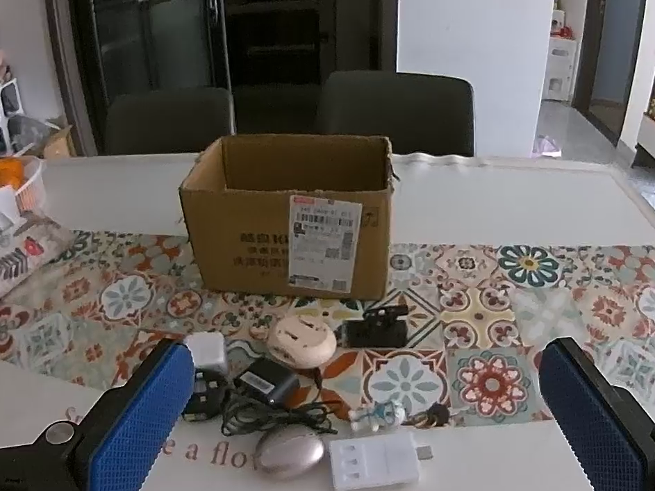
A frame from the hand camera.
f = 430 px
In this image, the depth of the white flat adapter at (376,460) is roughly 0.333 m.
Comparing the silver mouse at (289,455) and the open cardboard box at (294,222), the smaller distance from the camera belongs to the silver mouse.
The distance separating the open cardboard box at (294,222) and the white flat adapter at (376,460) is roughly 0.254 m.
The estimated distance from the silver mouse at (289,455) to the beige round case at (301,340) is 0.125 m.
